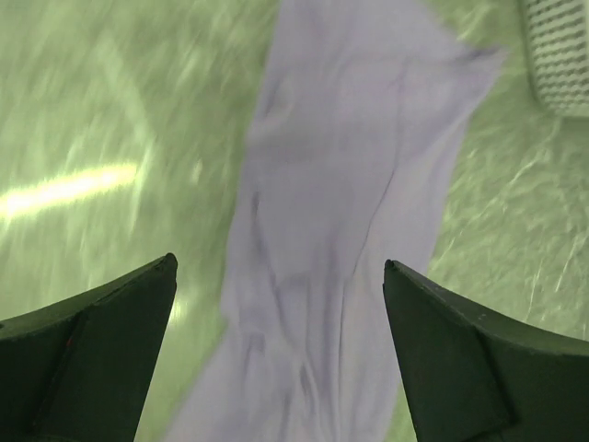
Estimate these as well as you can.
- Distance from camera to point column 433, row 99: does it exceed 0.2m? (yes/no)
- yes
